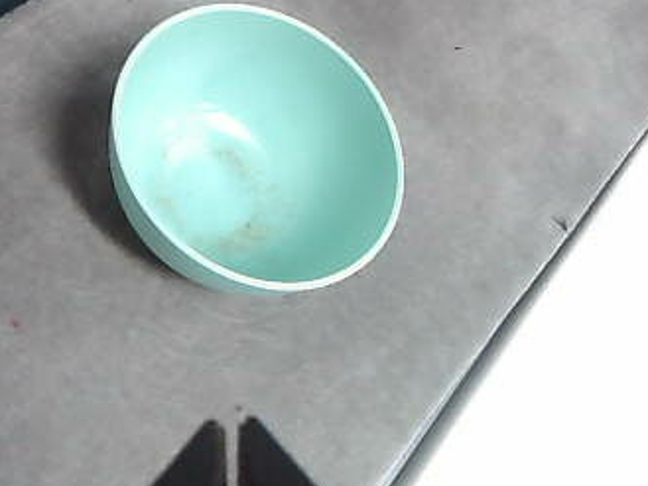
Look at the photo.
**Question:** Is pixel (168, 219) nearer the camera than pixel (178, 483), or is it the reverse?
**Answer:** Pixel (178, 483) is nearer.

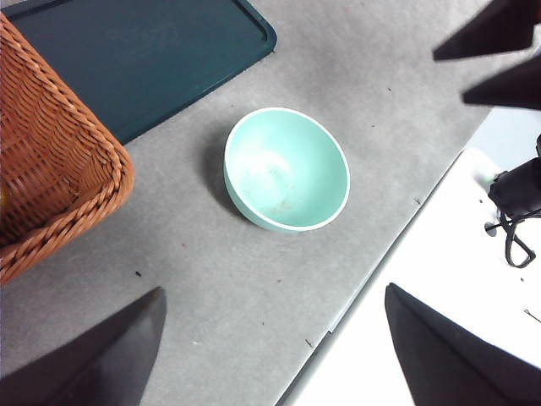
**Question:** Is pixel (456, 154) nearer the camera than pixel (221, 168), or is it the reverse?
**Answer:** Pixel (221, 168) is nearer.

